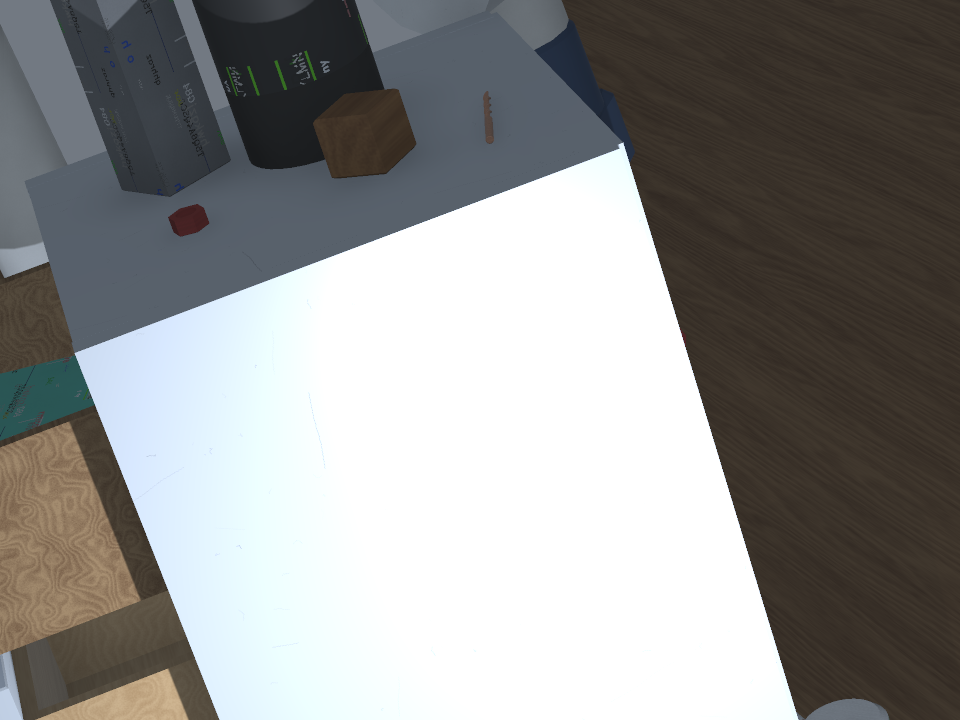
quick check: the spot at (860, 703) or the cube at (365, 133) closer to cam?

the cube at (365, 133)

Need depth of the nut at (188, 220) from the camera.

1.44 meters

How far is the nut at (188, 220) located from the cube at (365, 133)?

0.10 meters

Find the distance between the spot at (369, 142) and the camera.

1.43 meters

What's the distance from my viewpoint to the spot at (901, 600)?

3.77 meters

